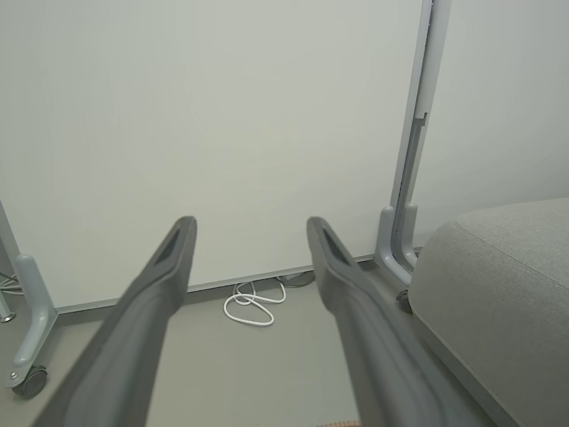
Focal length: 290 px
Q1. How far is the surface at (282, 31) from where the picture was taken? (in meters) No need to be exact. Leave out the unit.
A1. 0.59

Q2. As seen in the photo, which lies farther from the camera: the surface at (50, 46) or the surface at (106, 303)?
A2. surface at (106, 303)

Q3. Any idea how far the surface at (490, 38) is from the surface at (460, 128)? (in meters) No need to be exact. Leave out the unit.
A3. 0.23

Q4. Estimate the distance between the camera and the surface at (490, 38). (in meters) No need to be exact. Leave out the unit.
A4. 0.74

